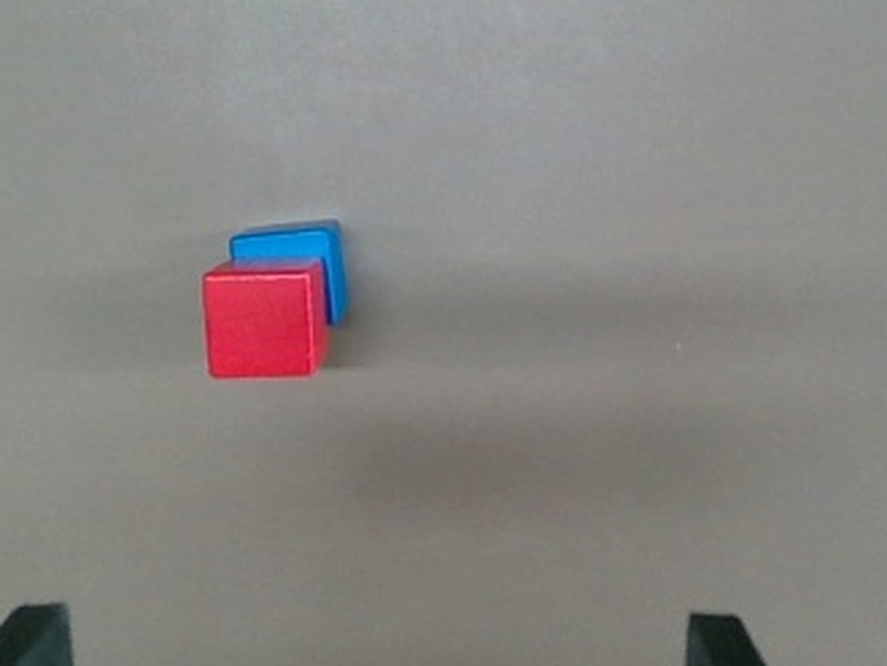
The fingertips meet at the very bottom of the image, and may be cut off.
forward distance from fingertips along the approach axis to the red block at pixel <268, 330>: 31.1 cm
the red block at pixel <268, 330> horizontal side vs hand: left
